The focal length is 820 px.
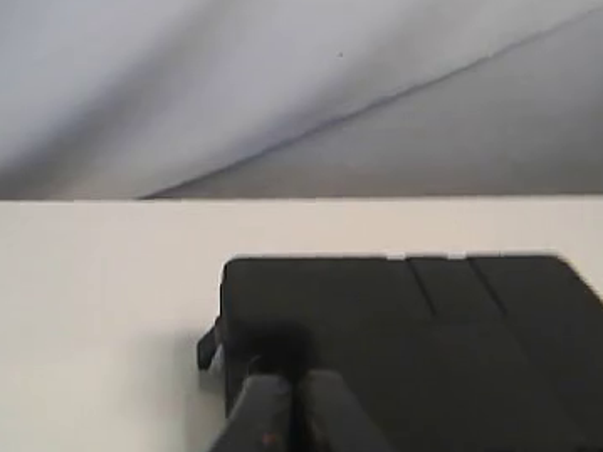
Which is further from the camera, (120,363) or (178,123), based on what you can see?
(178,123)

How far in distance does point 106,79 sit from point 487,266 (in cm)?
55.5

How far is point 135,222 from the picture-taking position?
65.2cm

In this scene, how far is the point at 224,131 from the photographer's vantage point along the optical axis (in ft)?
3.11

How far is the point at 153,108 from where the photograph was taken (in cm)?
92.3

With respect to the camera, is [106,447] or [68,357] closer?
[106,447]

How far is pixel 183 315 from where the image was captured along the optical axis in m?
0.53

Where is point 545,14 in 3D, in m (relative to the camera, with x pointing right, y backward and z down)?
(0.270, -0.935, -0.235)

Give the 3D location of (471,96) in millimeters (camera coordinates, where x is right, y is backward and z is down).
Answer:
(196, -968, -150)

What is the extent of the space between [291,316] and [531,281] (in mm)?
144

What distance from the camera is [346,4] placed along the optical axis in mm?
899

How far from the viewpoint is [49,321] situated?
1.694ft

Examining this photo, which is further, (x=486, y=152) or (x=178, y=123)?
(x=486, y=152)

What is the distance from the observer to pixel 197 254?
0.61 metres

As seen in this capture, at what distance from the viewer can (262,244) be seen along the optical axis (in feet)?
2.05

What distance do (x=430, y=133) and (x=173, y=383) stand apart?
601 millimetres

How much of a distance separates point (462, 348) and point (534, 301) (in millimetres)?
70

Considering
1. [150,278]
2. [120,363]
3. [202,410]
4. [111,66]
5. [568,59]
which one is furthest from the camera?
[568,59]

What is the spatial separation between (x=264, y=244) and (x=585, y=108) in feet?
1.77

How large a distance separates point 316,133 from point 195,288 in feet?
1.44

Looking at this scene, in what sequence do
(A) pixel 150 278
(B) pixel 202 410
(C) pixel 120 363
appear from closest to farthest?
(B) pixel 202 410 → (C) pixel 120 363 → (A) pixel 150 278

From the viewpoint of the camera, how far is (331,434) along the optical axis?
0.313 feet

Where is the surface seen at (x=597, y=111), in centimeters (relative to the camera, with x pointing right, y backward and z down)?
(35.0, -99.7, -13.5)
